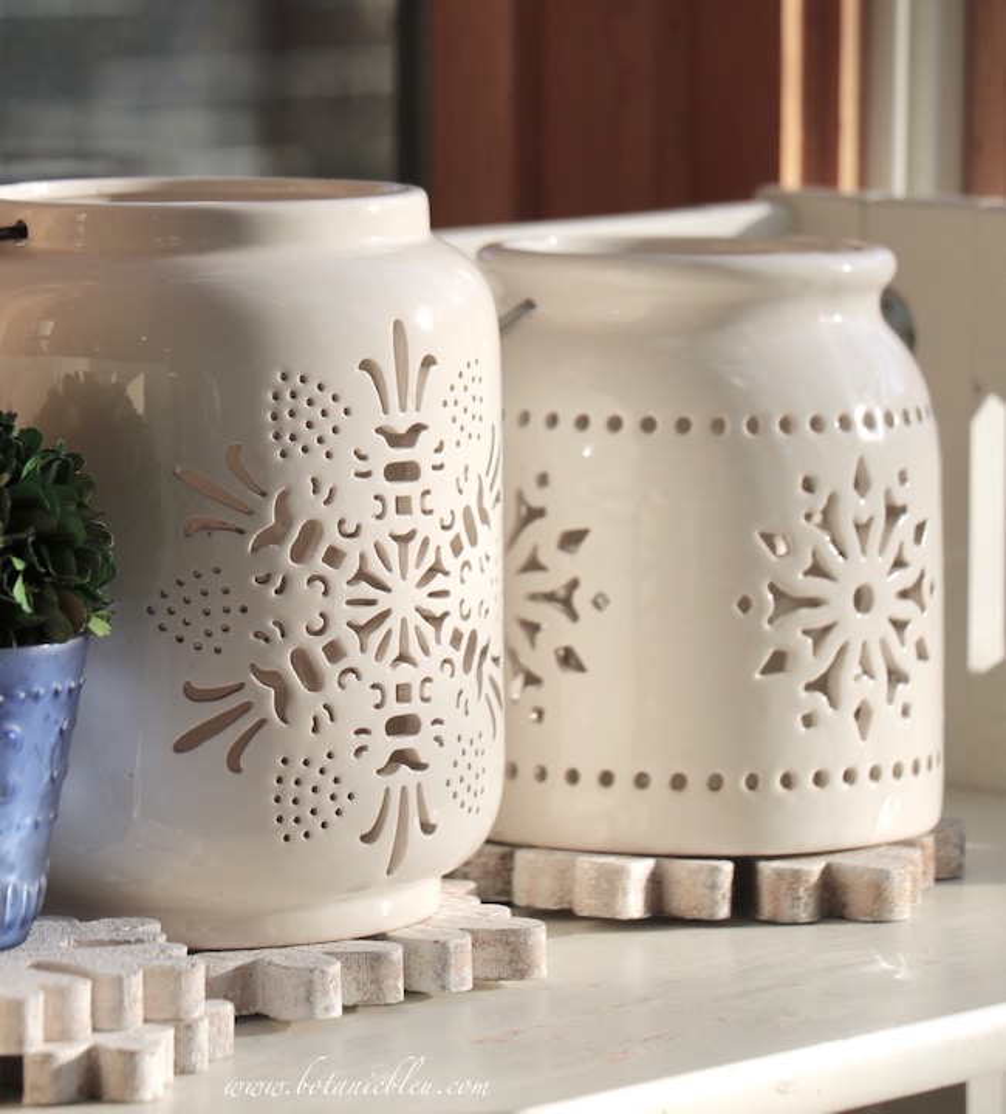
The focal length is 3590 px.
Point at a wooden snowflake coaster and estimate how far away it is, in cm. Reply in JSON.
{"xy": [721, 879], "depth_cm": 115.8}
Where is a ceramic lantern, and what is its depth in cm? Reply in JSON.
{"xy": [718, 550], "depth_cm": 114.9}
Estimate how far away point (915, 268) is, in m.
1.424
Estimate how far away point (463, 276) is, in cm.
108.4
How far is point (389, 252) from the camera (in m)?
1.068
